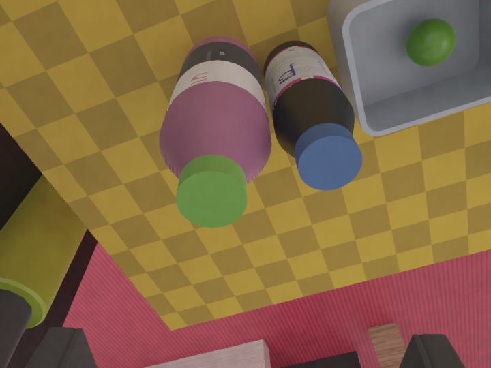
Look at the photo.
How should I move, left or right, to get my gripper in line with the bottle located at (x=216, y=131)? left
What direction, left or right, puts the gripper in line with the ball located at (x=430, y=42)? right
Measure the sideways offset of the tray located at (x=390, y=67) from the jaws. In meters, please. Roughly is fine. right by 0.10 meters
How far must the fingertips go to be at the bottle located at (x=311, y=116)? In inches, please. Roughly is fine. 4 inches
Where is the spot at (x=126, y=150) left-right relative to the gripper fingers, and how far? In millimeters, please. left by 105 millimeters
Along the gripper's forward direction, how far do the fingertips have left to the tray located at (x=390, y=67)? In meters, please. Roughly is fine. 0.22 meters
